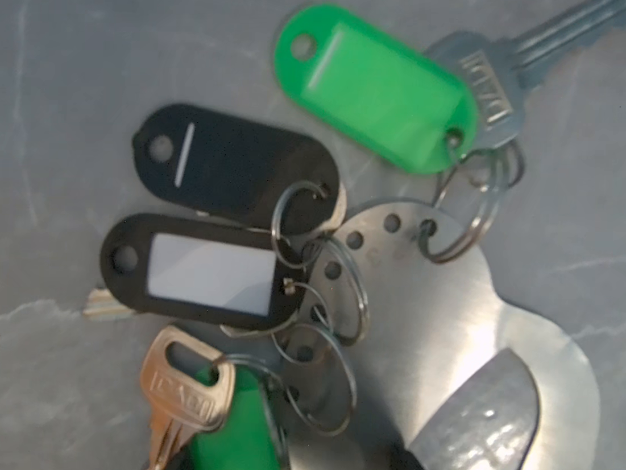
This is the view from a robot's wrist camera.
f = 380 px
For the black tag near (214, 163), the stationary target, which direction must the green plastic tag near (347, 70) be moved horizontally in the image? left
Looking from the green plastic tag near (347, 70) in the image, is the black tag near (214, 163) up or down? down
